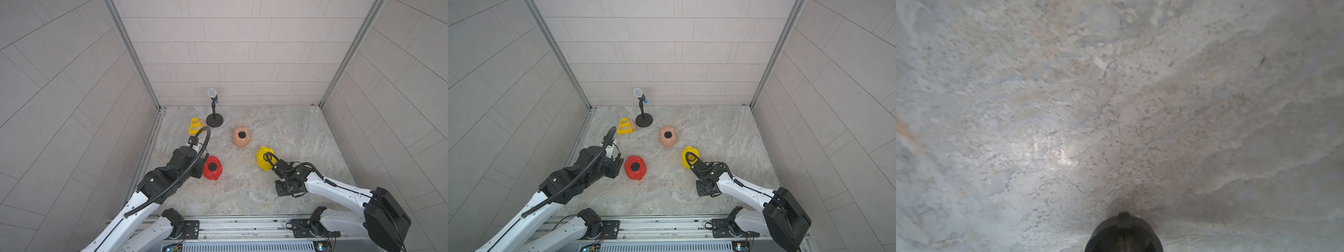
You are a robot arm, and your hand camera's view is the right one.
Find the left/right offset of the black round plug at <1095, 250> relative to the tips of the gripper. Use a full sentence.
The left/right displacement of the black round plug at <1095, 250> relative to the tool tip is 0.6 inches left.

